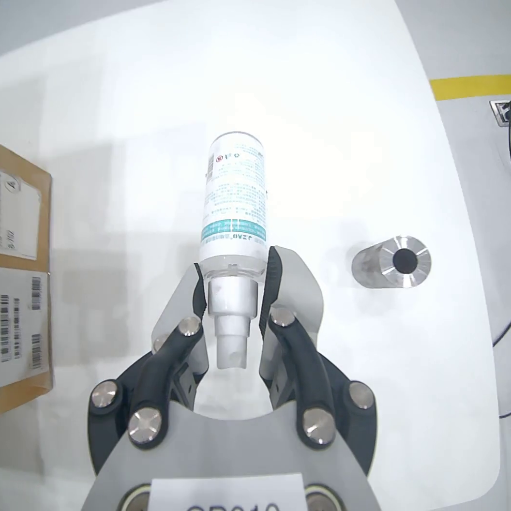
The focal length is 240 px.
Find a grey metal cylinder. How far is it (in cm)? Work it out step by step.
Pixel: (399, 261)
Edges: (351, 262), (430, 261)
Size in pixels = √((430 - 351)² + (262 - 261)²) = 79 px
Actual size ≈ 6.0 cm
Depth = focal length × actual size / size in pixels = 240 × 6.0 / 79 = 18.2 cm
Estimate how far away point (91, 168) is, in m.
0.249
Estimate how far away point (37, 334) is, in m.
0.212
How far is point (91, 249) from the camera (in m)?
0.238
